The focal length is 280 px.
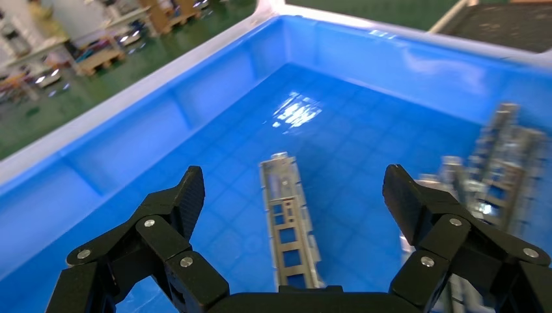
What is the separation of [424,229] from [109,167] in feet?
1.01

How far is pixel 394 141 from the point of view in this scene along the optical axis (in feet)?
1.07

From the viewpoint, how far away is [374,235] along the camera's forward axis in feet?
0.83

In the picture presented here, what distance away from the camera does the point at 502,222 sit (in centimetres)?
21.5

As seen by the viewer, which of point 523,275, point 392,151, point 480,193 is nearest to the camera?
point 523,275

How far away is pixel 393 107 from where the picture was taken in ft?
1.21

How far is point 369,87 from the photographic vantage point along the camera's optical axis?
1.310 feet

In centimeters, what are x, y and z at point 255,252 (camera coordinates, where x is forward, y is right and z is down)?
(25.6, -1.9, 8.4)

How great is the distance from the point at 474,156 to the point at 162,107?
1.077 ft

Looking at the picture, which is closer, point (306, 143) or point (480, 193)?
point (480, 193)

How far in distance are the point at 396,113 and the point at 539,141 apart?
14.0cm

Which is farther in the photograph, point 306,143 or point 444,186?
point 306,143

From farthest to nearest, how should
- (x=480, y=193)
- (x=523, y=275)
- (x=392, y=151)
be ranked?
1. (x=392, y=151)
2. (x=480, y=193)
3. (x=523, y=275)

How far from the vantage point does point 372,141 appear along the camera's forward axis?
0.33 metres

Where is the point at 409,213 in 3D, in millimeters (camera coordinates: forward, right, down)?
(128, 61, 24)

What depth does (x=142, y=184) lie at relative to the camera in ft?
1.07

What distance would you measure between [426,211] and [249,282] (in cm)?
17.1

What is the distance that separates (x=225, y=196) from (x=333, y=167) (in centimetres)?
12.2

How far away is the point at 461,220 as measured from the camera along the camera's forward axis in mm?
103

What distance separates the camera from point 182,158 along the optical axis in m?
0.35

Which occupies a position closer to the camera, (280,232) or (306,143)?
(280,232)

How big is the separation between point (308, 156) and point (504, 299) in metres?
0.24

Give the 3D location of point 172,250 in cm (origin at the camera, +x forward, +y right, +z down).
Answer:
(9.0, -3.3, 2.9)
